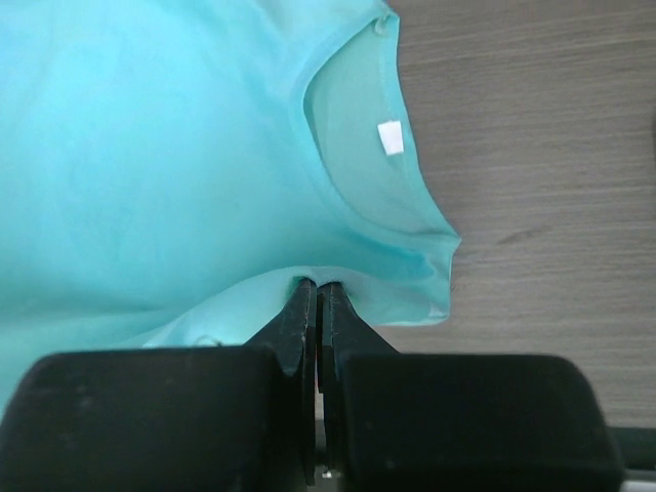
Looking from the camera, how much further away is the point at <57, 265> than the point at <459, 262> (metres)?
0.051m

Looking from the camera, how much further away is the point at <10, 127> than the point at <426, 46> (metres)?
0.054m

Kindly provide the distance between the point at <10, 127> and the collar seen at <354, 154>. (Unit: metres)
0.307m

